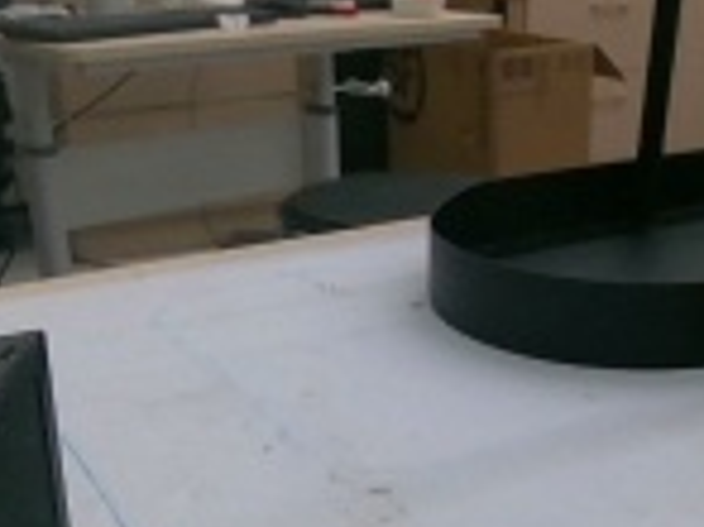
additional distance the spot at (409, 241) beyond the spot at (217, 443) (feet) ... 0.6
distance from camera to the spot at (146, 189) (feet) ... 6.3
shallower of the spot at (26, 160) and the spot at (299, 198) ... spot at (299, 198)
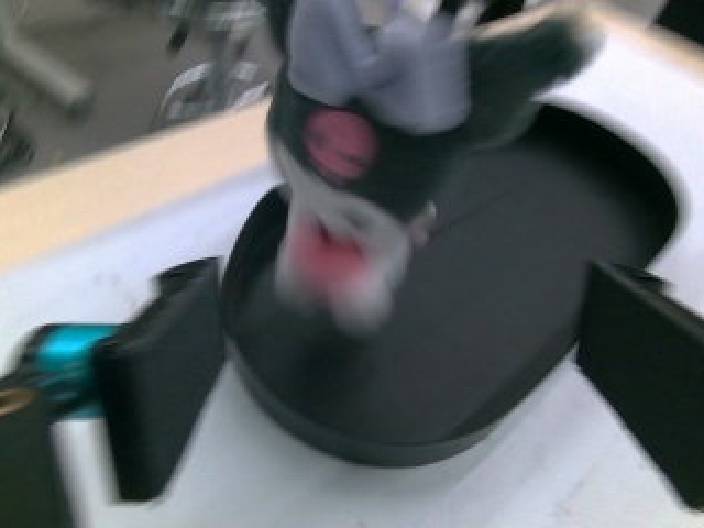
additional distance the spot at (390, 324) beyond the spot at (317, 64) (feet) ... 0.3
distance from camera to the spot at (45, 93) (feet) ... 4.4
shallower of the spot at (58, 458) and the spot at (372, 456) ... spot at (58, 458)
